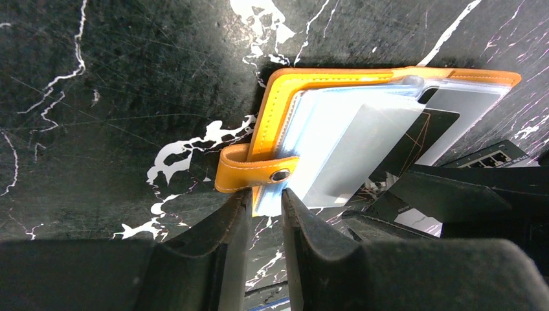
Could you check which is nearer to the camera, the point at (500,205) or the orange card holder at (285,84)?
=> The orange card holder at (285,84)
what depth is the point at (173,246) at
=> Around 7.3 cm
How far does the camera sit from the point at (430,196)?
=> Around 17.6 cm
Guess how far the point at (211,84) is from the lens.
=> Around 9.6 cm
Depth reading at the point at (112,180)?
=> Around 11.0 cm
